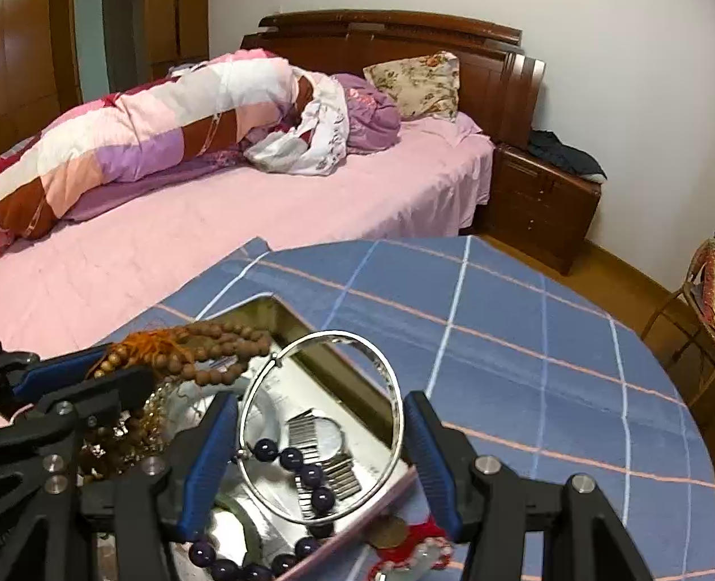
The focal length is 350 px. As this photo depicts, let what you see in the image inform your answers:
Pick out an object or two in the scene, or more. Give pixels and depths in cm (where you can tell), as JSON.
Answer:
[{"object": "metal watch", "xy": [327, 449], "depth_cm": 18.7}, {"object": "dark purple bead bracelet", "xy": [296, 460]}, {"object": "red-corded pendant", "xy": [406, 549], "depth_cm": 14.4}, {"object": "blue checked cloth", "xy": [524, 352], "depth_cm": 26.6}, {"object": "tray", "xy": [270, 313], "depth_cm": 23.7}, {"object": "silver bangle", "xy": [397, 415]}]

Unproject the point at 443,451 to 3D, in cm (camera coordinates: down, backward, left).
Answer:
(4.2, -8.4, -2.4)

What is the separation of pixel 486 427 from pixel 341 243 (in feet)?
0.737

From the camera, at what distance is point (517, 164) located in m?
1.384

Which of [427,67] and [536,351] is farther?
[427,67]

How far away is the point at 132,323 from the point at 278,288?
0.130 m

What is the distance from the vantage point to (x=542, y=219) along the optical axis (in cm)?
142.5

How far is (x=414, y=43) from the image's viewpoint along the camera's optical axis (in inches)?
57.80

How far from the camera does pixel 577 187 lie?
1254 millimetres

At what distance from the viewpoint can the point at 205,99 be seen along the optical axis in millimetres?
718

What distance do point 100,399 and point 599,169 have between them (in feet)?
6.167

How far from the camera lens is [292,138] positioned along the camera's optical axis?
0.865m

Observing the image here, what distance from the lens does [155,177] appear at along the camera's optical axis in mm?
750

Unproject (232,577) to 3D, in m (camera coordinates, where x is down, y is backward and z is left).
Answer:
(0.125, -0.105, 0.050)

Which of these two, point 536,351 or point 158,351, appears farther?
point 536,351

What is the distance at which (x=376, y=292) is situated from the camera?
0.980 feet

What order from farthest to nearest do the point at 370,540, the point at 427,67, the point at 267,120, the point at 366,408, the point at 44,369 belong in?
the point at 427,67, the point at 267,120, the point at 366,408, the point at 370,540, the point at 44,369

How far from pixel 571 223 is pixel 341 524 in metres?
1.604
